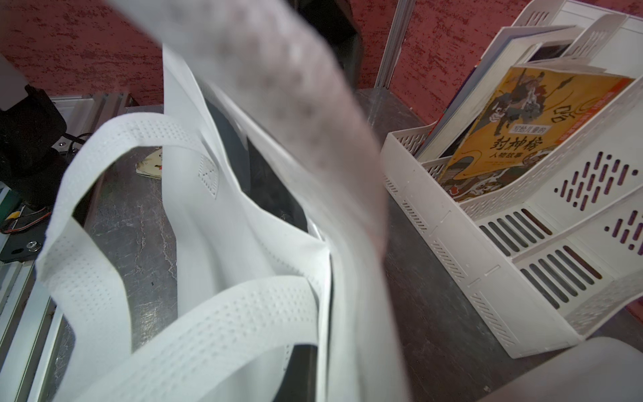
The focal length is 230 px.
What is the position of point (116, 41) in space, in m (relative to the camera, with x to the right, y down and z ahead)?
(-0.425, -0.306, 0.474)

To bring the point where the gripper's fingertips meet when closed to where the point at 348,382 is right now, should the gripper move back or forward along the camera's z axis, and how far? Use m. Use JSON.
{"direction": "back", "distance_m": 0.035}

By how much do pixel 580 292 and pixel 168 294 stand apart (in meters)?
0.583

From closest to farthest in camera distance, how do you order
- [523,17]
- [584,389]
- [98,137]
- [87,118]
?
[98,137] < [584,389] < [523,17] < [87,118]

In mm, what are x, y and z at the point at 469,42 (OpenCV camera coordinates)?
(338, -320, 499)

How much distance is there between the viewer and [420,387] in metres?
0.248

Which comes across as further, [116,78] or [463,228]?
[116,78]

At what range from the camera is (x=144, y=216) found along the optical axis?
0.340 m

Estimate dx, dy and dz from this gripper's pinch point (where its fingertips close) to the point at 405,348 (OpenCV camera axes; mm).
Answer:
(105, 119, 175)

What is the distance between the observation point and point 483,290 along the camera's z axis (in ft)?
0.953

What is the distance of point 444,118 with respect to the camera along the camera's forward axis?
1.234 feet

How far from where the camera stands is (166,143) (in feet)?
0.422

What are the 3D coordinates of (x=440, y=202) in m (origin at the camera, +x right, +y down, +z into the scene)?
(0.177, 0.007, 0.324)

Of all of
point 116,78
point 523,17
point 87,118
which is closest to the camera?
point 523,17

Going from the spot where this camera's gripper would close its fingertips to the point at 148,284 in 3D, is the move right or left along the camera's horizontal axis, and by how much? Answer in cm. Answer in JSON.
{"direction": "left", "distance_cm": 21.2}

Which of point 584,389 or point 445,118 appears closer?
point 584,389

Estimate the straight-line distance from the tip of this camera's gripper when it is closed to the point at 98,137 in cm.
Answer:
13.7

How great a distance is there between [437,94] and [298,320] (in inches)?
26.81

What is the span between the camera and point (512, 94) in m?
0.253

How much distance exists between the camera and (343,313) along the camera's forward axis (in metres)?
0.072

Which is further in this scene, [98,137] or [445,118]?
[445,118]

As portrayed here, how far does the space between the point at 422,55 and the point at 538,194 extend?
42.6 cm

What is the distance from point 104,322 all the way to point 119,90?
61.2 cm

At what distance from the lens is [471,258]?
0.296 meters

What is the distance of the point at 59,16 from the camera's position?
0.424 metres

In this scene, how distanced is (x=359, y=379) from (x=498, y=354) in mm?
329

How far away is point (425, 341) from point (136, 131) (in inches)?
13.46
